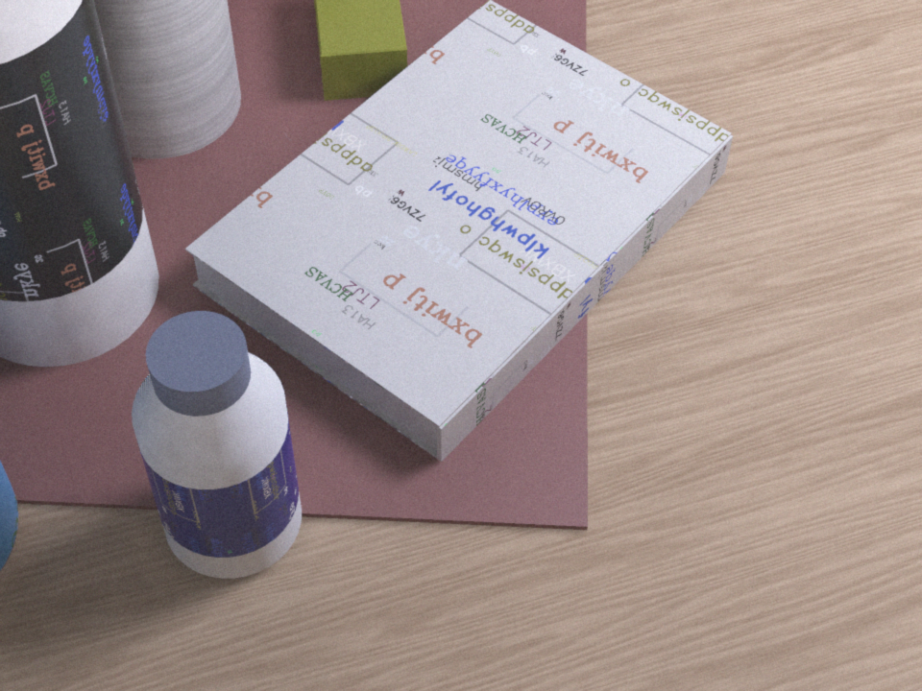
Operator: Estimate the distance that separates the point at (x=119, y=87) and the bottle at (x=217, y=447). Give it in millimetres.
Robot: 205
Operator: Estimate how far from the lens the point at (x=119, y=87) is. Give it in millimetres.
Robot: 599
Operator: Now determine: the book at (x=460, y=223) or the bottle at (x=217, y=447), which is farther from the camera?
Robot: book
Operator: Depth-wise, which is further back, the point at (x=55, y=228) or the point at (x=471, y=11)?
Robot: point at (x=471, y=11)
Operator: Does the point at (x=297, y=419) lie beyond 740 mm of the camera?
Robot: no
Operator: What depth would a depth sensor at the camera report for the point at (x=588, y=141) in millimetres?
Robot: 609
Operator: Which one is more in the foreground, the point at (x=361, y=122) or the point at (x=39, y=40)?
Robot: point at (x=39, y=40)
Operator: How far is the point at (x=55, y=228) away from the book at (x=460, y=223) in millimetres?
Robot: 155
